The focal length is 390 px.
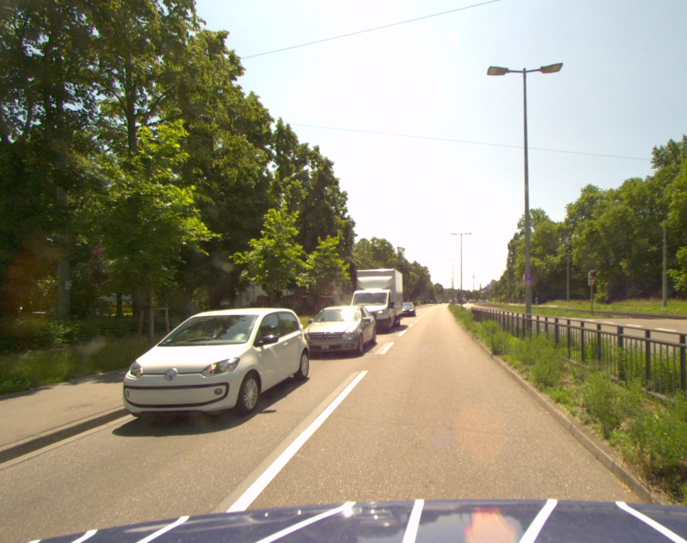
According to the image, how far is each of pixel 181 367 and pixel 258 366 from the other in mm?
1002

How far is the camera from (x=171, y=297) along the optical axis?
21433 mm

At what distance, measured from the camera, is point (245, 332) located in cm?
721

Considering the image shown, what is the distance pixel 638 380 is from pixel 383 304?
15.0 m

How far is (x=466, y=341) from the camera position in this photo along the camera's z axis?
14.6 metres

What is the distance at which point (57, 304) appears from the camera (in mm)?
16752

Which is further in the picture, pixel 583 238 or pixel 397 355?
pixel 583 238

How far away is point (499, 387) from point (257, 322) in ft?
14.5

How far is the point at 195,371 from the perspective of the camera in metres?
5.56

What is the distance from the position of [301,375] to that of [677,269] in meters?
65.5

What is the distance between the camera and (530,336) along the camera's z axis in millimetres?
9881

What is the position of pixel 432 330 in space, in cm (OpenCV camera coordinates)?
(488, 317, 2038)

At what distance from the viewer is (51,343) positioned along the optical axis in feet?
44.2

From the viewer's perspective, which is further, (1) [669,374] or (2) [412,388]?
(2) [412,388]

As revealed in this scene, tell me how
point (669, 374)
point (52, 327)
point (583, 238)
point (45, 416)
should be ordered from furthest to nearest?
point (583, 238) > point (52, 327) > point (45, 416) > point (669, 374)

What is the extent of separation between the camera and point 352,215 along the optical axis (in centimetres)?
4406

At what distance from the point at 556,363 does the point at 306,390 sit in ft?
15.7

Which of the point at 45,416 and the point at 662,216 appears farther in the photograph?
the point at 662,216

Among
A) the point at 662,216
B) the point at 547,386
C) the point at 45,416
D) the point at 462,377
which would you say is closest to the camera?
the point at 547,386

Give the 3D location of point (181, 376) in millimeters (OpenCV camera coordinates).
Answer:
(-2008, 1362, 5459)

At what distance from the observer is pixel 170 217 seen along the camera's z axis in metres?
11.1

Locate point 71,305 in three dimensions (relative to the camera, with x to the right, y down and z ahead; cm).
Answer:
(-1017, 144, 1749)

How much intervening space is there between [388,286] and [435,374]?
41.9 ft
